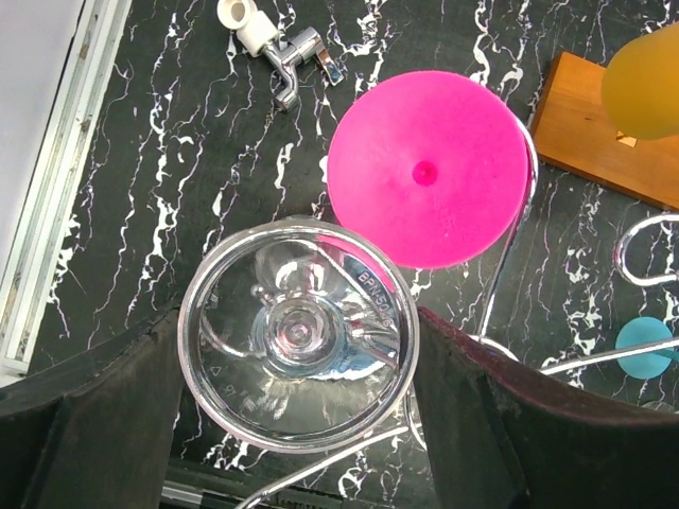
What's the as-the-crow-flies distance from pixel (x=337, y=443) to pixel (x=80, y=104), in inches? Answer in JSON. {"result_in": 20.1}
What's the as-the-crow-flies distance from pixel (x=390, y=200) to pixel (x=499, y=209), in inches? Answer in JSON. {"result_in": 1.6}
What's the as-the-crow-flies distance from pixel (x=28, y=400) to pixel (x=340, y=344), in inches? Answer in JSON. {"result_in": 3.4}
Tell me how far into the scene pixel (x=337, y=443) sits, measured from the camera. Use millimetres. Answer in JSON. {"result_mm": 131}
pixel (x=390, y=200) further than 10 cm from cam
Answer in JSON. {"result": true}
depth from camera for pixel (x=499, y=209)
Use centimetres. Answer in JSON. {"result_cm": 17.9}
